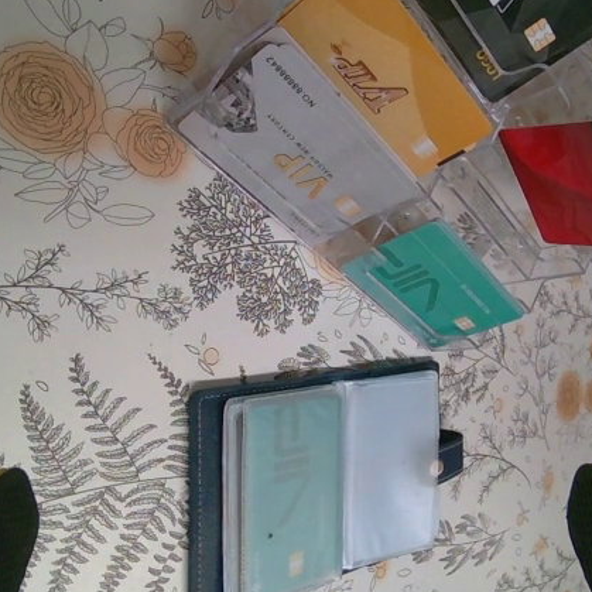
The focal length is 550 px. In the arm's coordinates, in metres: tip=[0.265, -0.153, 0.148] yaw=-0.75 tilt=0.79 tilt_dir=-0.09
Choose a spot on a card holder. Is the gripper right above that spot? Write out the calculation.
Card holder: at (208, 516)
Going straight down, the gripper lands at: (68, 389)
Error right in the picture ≈ 0.053 m
Error up in the picture ≈ -0.058 m
Picture right, in the arm's axes = (cos(yaw), sin(yaw)) = (cos(-0.75), sin(-0.75)) = (0.732, -0.682)
Picture up, in the arm's axes = (-sin(yaw), cos(yaw)) = (0.682, 0.732)
Move = error right · picture right + error up · picture up = 0.053 · (0.732, -0.682) + (-0.058) · (0.682, 0.732) = (-0.001, -0.079) m
Target = tip + move = (0.265, -0.153) + (-0.001, -0.079) = (0.264, -0.232) m
Distance to move = √((-0.001)² + (-0.079)²) = 0.079 m
Lined up (within 0.02 m)? 0.079 ≥ 0.02, so no
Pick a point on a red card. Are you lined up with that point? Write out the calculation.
Red card: at (575, 177)
Going straight down, the gripper lands at: (68, 389)
Error right in the picture ≈ 0.185 m
Error up in the picture ≈ 0.081 m
Picture right, in the arm's axes = (cos(yaw), sin(yaw)) = (cos(-0.75), sin(-0.75)) = (0.732, -0.682)
Picture up, in the arm's axes = (-sin(yaw), cos(yaw)) = (0.682, 0.732)
Move = error right · picture right + error up · picture up = 0.185 · (0.732, -0.682) + 0.081 · (0.682, 0.732) = (0.191, -0.067) m
Target = tip + move = (0.265, -0.153) + (0.191, -0.067) = (0.456, -0.220) m
Distance to move = √(0.191² + (-0.067)²) = 0.202 m
Lined up (within 0.02 m)? 0.202 ≥ 0.02, so no
